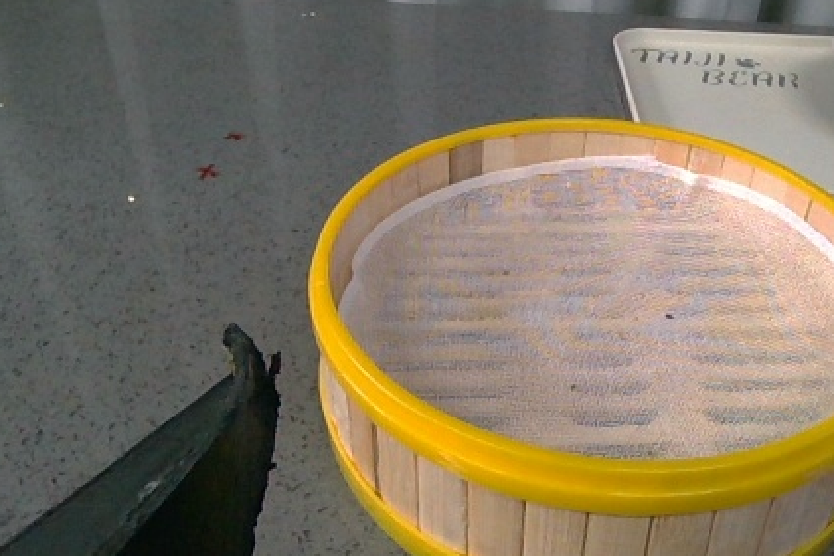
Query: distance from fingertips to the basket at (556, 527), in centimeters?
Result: 13.1 centimeters.
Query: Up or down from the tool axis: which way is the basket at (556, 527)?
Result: Down.
